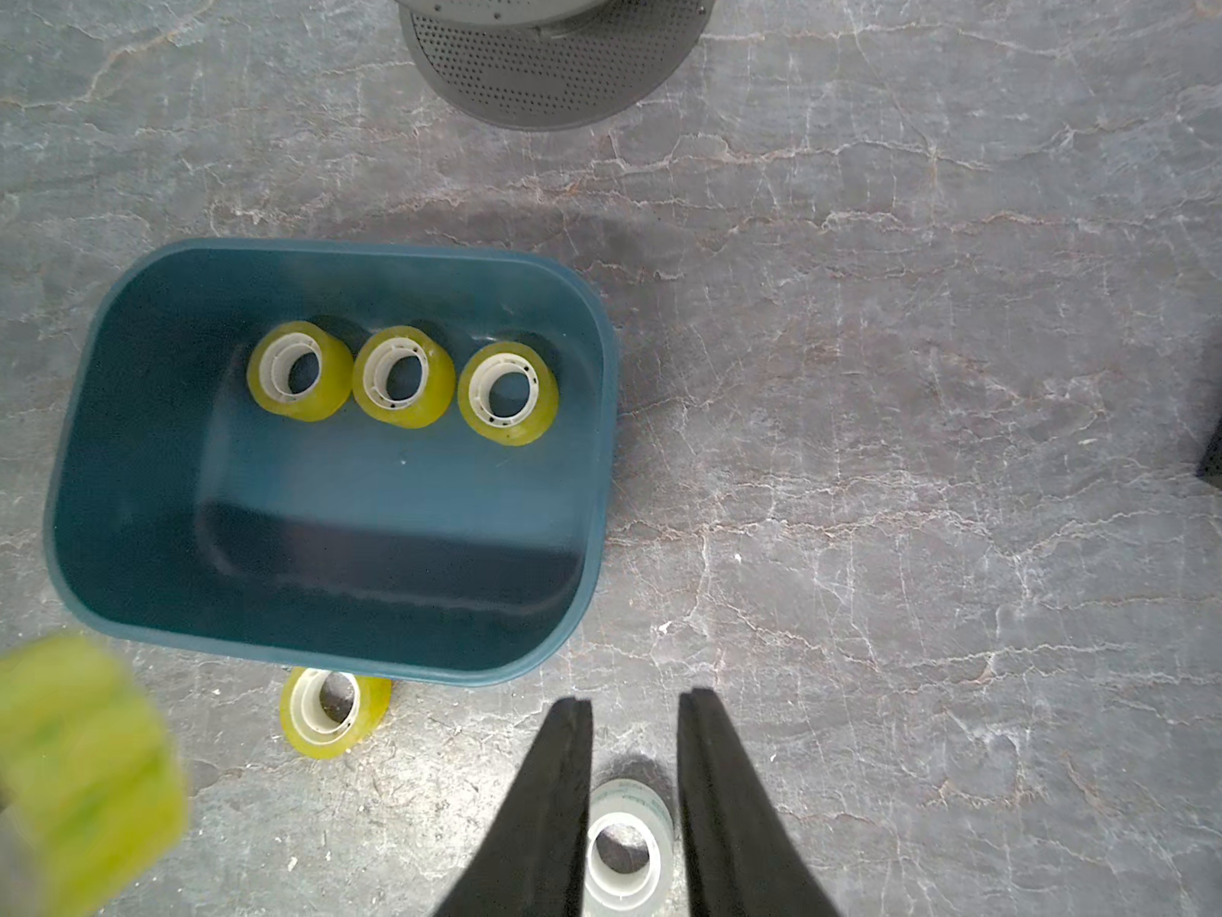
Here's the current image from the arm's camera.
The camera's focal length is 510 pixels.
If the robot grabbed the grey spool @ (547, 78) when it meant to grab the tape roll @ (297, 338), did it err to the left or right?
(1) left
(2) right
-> 2
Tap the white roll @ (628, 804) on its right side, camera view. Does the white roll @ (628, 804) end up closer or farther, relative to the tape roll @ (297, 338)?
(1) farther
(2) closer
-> 2
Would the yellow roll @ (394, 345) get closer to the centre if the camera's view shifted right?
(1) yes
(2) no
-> 2
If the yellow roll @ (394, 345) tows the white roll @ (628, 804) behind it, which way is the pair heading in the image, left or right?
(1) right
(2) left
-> 2
